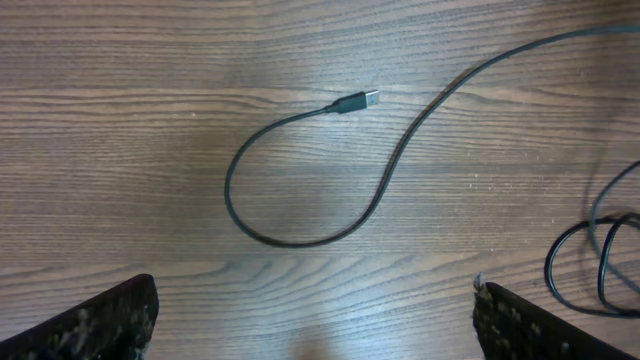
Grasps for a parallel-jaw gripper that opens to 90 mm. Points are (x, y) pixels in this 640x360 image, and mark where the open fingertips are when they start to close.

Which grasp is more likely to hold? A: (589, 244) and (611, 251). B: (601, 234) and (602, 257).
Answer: A

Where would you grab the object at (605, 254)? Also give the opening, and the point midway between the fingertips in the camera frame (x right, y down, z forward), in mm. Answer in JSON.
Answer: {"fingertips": [[590, 245], [613, 247]], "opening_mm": 26, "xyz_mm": [292, 68, 335]}

